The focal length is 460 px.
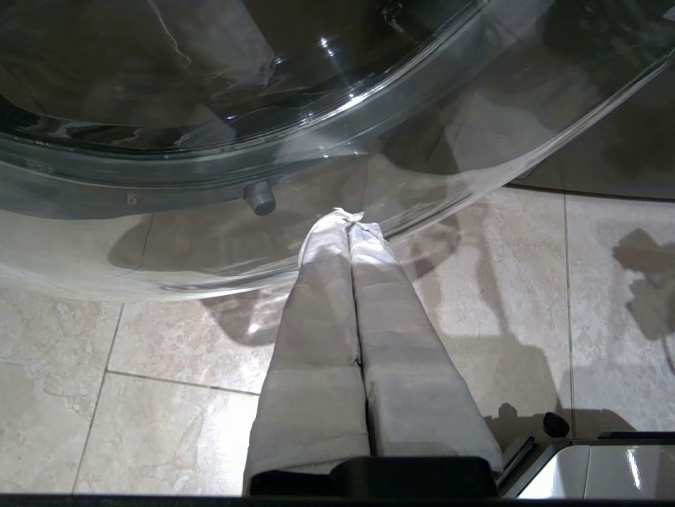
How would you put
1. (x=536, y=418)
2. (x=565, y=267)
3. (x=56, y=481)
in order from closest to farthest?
1. (x=56, y=481)
2. (x=536, y=418)
3. (x=565, y=267)

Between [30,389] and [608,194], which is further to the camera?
[608,194]

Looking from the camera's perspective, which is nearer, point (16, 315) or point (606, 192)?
point (16, 315)

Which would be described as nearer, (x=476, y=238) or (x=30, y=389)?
(x=30, y=389)

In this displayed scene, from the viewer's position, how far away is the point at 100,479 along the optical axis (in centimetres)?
58.2

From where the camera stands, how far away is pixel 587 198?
2.598 feet

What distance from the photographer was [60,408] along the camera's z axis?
0.606m

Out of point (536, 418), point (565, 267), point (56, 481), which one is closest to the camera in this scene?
point (56, 481)

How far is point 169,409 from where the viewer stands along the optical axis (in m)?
0.620

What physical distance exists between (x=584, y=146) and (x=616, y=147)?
43mm

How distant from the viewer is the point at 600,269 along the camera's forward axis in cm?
75.2

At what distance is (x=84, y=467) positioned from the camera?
0.584 m

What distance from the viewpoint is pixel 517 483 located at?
40.7 centimetres

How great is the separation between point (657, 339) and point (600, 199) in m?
0.236

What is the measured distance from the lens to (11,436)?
0.588 m

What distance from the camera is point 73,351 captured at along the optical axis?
63.2 centimetres

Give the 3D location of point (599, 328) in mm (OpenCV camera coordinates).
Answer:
(395, 114, 718)

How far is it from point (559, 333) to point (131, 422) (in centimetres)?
63.7

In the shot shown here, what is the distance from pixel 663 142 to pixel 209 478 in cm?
75.1

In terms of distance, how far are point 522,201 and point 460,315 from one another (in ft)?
0.753

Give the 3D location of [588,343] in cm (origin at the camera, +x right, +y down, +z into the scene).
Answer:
(37.3, 13.6, 70.8)

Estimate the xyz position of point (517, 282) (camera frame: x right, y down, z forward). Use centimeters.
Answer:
(27.7, 4.5, 73.2)

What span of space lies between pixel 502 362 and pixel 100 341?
589 millimetres
